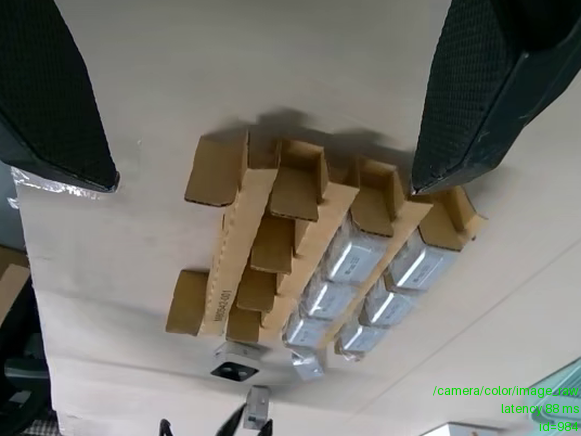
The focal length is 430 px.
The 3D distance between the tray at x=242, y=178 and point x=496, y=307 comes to 11.1 in.
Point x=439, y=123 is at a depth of 3.2 in.
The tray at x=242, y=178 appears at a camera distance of 8.6 in.
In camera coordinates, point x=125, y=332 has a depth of 16.0 in.
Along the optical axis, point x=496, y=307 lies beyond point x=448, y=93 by 11.8 in.
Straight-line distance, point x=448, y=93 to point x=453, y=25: 0.5 in.
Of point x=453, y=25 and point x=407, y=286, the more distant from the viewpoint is point x=407, y=286.
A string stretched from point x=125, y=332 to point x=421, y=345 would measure 11.4 in.
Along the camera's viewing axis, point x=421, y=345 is 16.9 in out.
